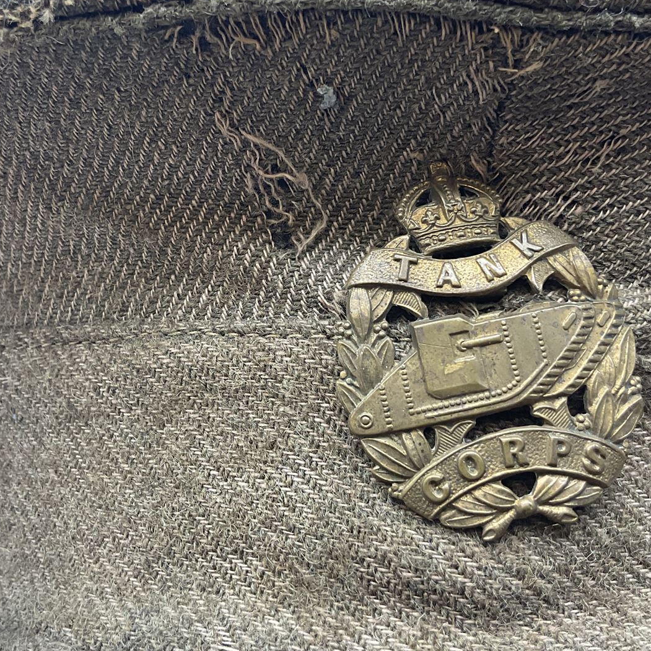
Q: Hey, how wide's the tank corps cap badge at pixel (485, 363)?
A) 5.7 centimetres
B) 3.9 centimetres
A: B
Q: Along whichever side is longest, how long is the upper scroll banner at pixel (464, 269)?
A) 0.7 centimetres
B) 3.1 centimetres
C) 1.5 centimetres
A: B
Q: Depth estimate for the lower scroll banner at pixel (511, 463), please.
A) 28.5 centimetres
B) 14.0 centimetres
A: B
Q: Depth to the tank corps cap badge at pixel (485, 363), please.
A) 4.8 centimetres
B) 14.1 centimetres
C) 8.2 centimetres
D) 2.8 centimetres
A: B
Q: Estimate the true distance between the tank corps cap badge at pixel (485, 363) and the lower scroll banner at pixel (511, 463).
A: 1.4 centimetres.
